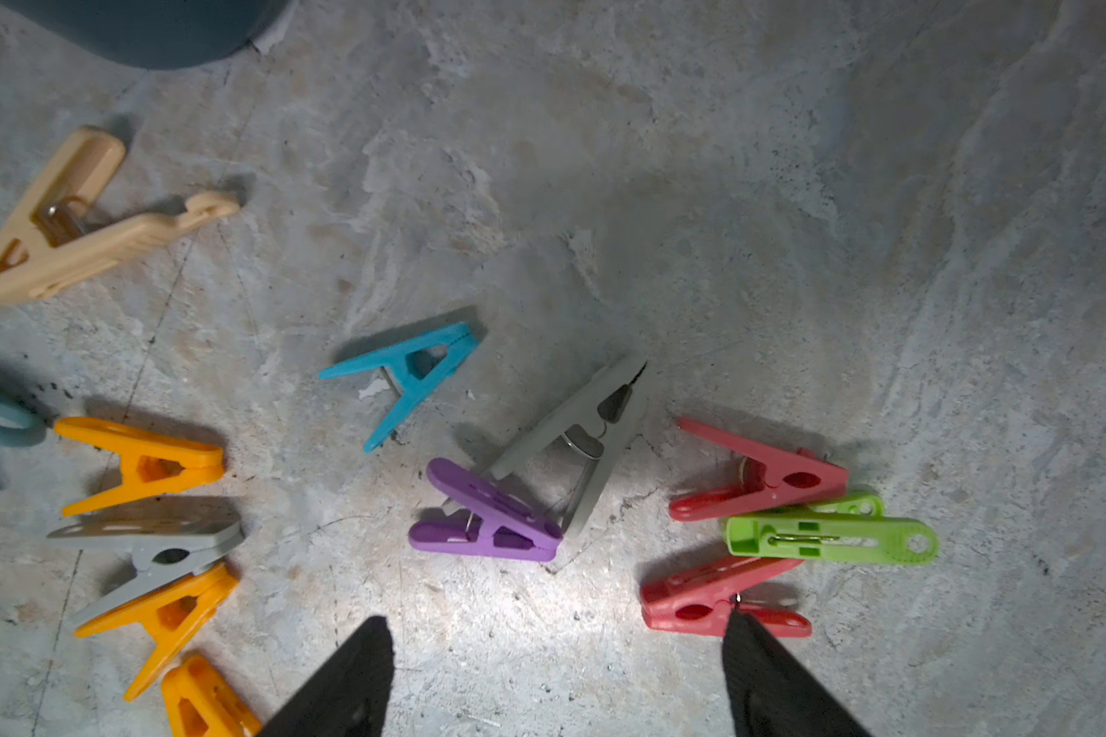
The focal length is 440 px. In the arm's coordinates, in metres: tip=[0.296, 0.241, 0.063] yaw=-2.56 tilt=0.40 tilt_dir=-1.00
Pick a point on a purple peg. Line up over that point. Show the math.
Purple peg: pixel (496, 528)
Where the gripper would land: (545, 549)
Error right in the picture ≈ -0.014 m
Error up in the picture ≈ 0.007 m
Picture right, in the arm's axes = (cos(yaw), sin(yaw)) = (cos(-2.56), sin(-2.56)) = (-0.836, -0.549)
Picture up, in the arm's axes = (-sin(yaw), cos(yaw)) = (0.549, -0.836)
Move = error right * picture right + error up * picture up = -0.014 * (-0.836, -0.549) + 0.007 * (0.549, -0.836) = (0.016, 0.002) m
Target = tip + move = (0.296, 0.241) + (0.016, 0.002) = (0.312, 0.243) m
Distance to move = sqrt(0.016^2 + 0.002^2) = 0.016 m
Lined up to begin with (within 0.02 m)? 0.016 < 0.02, so yes
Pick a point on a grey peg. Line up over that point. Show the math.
Grey peg: pixel (173, 547)
Where the gripper would land: (545, 549)
Error right in the picture ≈ -0.115 m
Error up in the picture ≈ 0.001 m
Picture right, in the arm's axes = (cos(yaw), sin(yaw)) = (cos(-2.56), sin(-2.56)) = (-0.836, -0.549)
Picture up, in the arm's axes = (-sin(yaw), cos(yaw)) = (0.549, -0.836)
Move = error right * picture right + error up * picture up = -0.115 * (-0.836, -0.549) + 0.001 * (0.549, -0.836) = (0.097, 0.062) m
Target = tip + move = (0.296, 0.241) + (0.097, 0.062) = (0.393, 0.303) m
Distance to move = sqrt(0.097^2 + 0.062^2) = 0.115 m
Lined up to begin with (within 0.02 m)? 0.115 >= 0.02, so no
